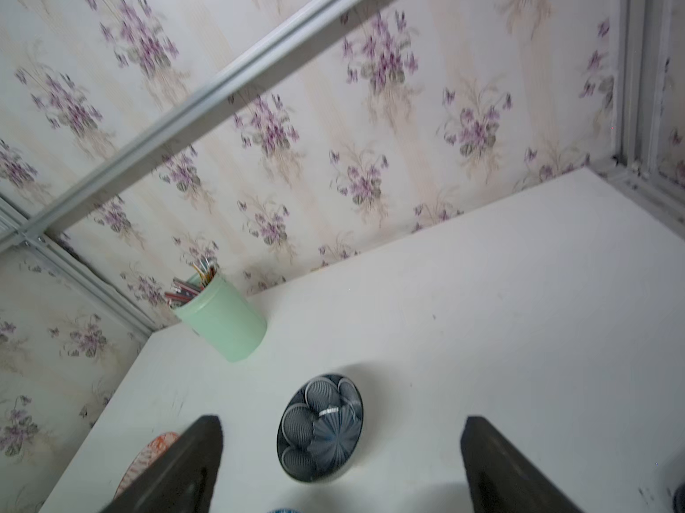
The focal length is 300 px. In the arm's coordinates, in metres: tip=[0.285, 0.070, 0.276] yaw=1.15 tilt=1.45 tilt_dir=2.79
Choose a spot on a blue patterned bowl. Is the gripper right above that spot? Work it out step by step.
Blue patterned bowl: at (319, 432)
Spot straight below the gripper: below the image
Gap right in the image ≈ -0.155 m
Gap up in the image ≈ 0.151 m
Image right, in the arm's axes = (cos(yaw), sin(yaw)) = (cos(1.15), sin(1.15)) = (0.408, 0.913)
Image up, in the arm's axes = (-sin(yaw), cos(yaw)) = (-0.913, 0.408)
Move = gap right * image right + gap up * image up = -0.155 * (0.408, 0.913) + 0.151 * (-0.913, 0.408) = (-0.201, -0.080) m
New position = tip + move = (0.285, 0.070) + (-0.201, -0.080) = (0.084, -0.010) m
Distance to move = sqrt((-0.201)^2 + (-0.080)^2) = 0.216 m
Lined up (within 0.02 m)? 0.216 >= 0.02, so no
